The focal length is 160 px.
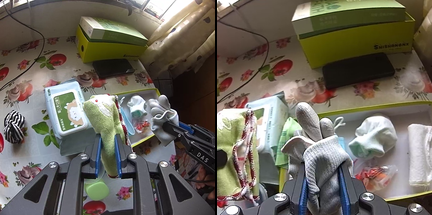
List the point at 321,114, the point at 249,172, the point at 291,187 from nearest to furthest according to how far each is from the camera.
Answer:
the point at 291,187 < the point at 249,172 < the point at 321,114

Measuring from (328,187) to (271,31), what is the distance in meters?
0.545

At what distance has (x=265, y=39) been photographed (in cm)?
52.0

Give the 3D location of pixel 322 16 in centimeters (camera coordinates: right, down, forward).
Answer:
(-0.4, -18.8, 28.6)

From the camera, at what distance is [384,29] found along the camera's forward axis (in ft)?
1.020

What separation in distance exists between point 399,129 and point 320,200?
0.702 ft

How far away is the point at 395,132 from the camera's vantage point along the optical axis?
242 millimetres

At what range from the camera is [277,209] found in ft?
0.213

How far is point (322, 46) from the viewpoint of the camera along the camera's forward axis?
1.149ft

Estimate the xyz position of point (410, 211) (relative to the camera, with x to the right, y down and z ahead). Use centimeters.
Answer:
(4.4, 5.1, 5.8)

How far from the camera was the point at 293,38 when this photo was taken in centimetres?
51.6

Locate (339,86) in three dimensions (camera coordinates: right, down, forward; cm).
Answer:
(3.4, -4.7, 35.1)

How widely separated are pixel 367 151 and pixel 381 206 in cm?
15.8

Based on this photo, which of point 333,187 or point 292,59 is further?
point 292,59

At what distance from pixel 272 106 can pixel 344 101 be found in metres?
0.144

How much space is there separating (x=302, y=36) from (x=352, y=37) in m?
0.108

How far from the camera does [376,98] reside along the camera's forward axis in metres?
0.315

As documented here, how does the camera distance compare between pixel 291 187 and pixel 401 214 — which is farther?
pixel 291 187

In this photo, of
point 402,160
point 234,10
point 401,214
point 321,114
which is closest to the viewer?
point 401,214

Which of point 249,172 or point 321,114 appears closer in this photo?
point 249,172

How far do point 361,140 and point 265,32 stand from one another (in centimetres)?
49.4

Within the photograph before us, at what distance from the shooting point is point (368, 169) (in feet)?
0.720

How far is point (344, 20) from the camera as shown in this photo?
0.295 meters
